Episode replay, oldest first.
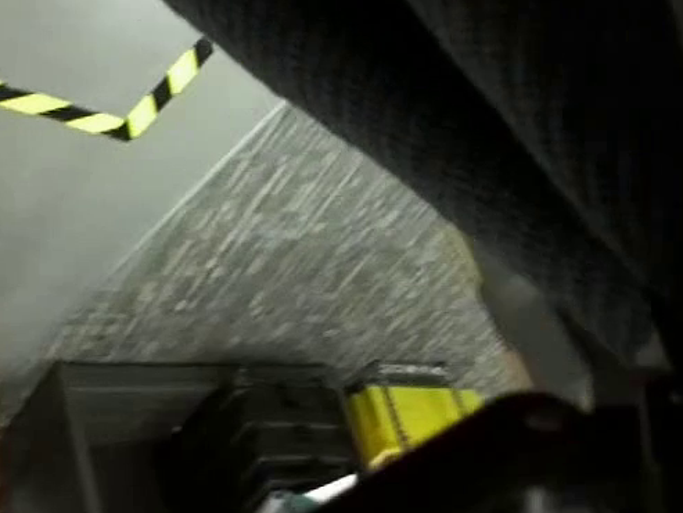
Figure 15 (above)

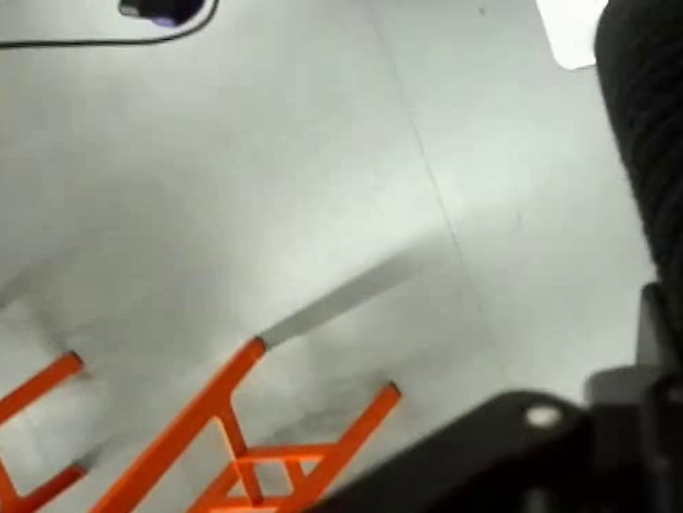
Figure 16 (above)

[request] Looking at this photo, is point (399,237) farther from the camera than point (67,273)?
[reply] No
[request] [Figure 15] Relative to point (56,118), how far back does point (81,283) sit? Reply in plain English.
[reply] About 0.52 m further away.
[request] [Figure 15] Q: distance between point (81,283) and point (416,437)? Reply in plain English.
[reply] Approximately 1.49 m.
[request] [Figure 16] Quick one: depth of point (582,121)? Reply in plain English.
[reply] 1.59 m or so.
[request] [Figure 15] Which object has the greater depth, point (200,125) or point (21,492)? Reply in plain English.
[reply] Point (21,492) is the more distant one.
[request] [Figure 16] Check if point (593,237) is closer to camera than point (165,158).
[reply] Yes
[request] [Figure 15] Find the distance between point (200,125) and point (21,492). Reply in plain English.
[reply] Best guess: 1.45 m.
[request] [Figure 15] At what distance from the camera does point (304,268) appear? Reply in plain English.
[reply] About 3.06 m from the camera.
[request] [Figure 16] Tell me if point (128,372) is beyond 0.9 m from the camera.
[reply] Yes
